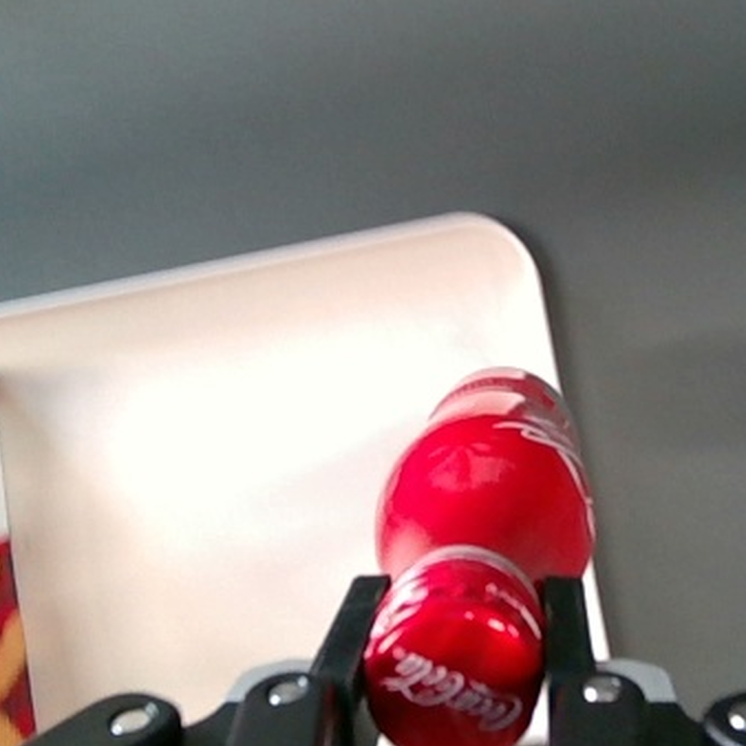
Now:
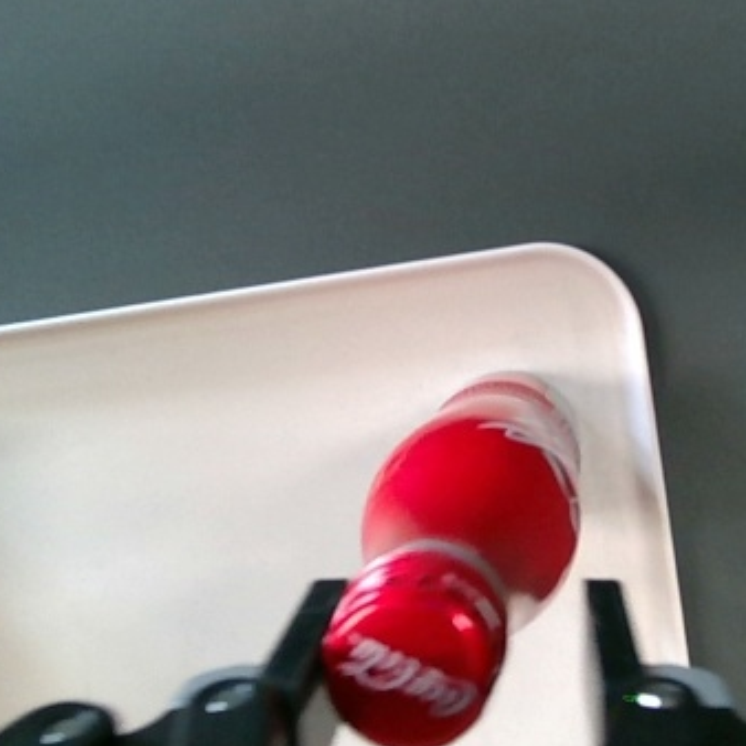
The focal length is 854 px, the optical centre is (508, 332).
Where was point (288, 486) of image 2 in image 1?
[295, 401]
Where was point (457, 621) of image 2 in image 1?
moved
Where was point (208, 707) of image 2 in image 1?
on the gripper
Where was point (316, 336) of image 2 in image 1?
[311, 292]
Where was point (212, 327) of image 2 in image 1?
[237, 288]
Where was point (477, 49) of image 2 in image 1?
[419, 77]
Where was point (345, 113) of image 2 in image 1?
[325, 128]
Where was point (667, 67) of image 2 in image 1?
[557, 85]
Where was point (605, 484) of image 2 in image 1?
hidden
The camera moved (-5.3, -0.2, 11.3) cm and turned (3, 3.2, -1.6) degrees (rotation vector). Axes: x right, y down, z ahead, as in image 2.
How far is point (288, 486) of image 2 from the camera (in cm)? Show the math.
In image 1: (295, 401)
Lens distortion: small
Corrected for the turn = (295, 401) rotated by (-3, -3.2, 1.6) degrees = (240, 441)
Parallax in x = 240 - 288 = -48 px
Pixels from centre = 240 - 508 = -268 px
Depth = (focal length * move right - pixels from centre * move ahead) / parallax = (854 * (-5.3) - (-268) * 11.3) / (-48) = (-4526.2 - (-3028.4)) / (-48) = -1497.8 / (-48) = 31.2 cm
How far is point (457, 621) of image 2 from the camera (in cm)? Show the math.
In image 1: it moved, so can't triangulate
Depth by eye ~ 13.1 cm
